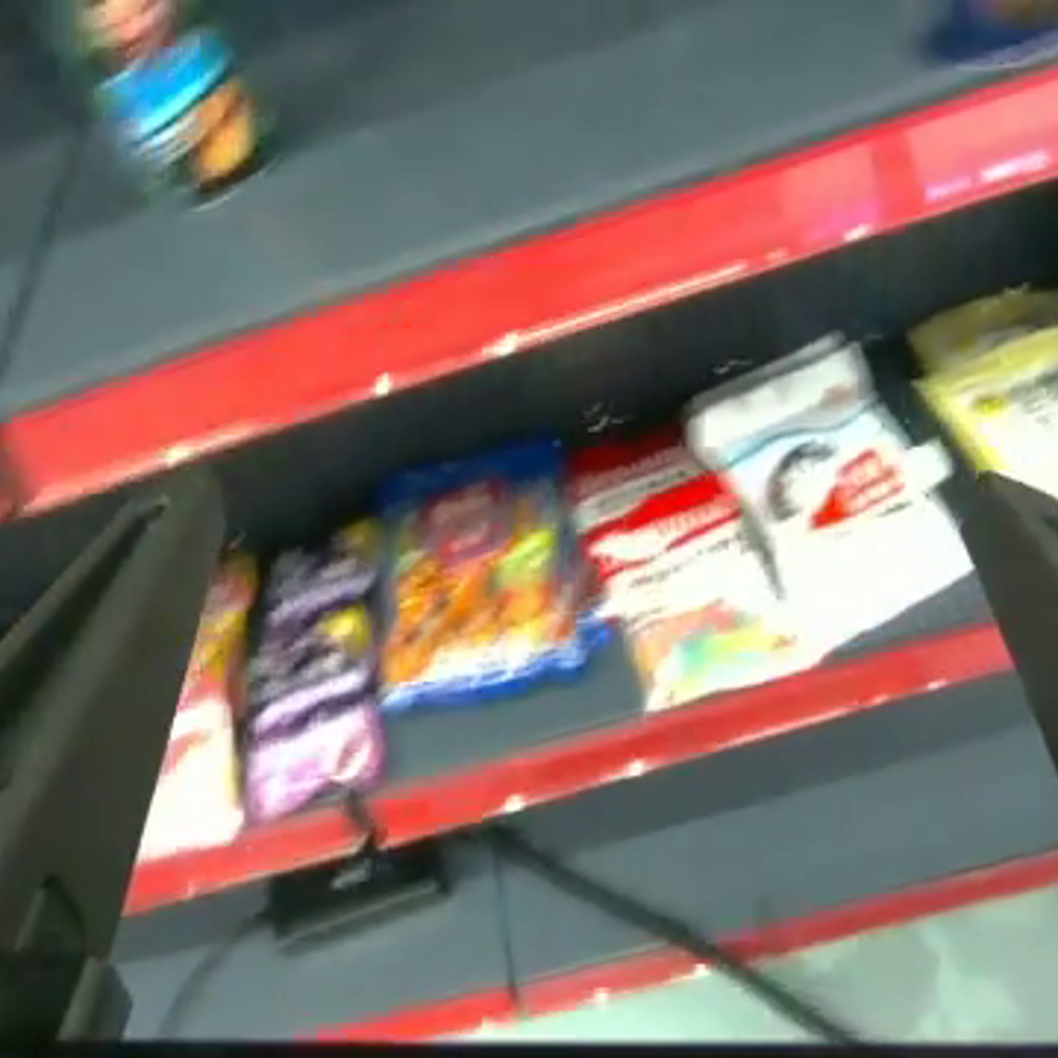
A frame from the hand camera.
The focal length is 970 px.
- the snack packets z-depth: 77.4 cm
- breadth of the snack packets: 16.2 cm
